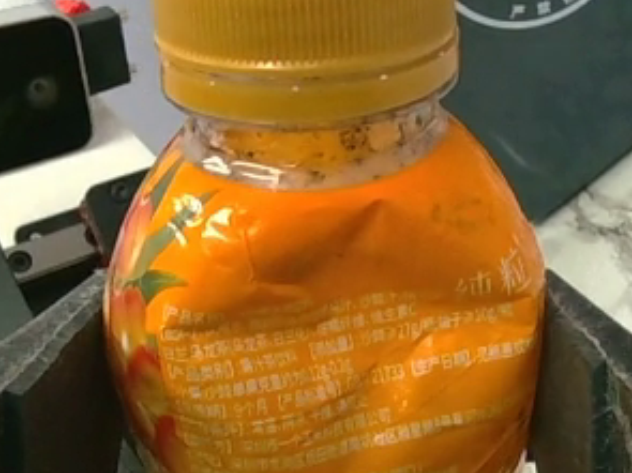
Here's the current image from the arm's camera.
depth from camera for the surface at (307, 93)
~98 mm.
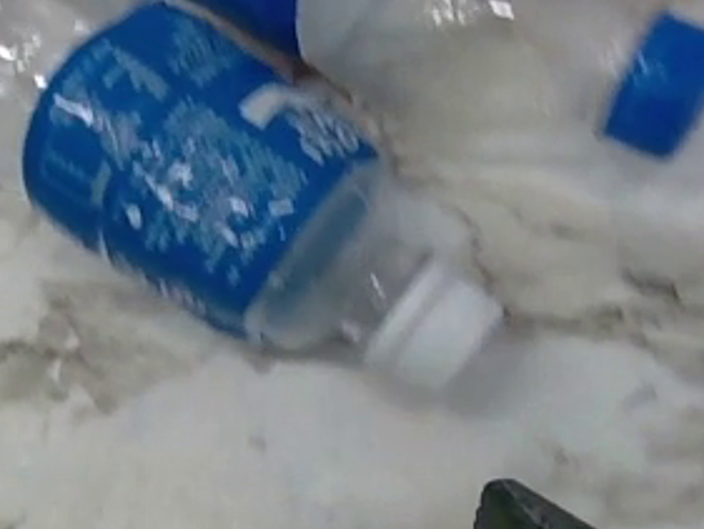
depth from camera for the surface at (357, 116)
~288 mm.
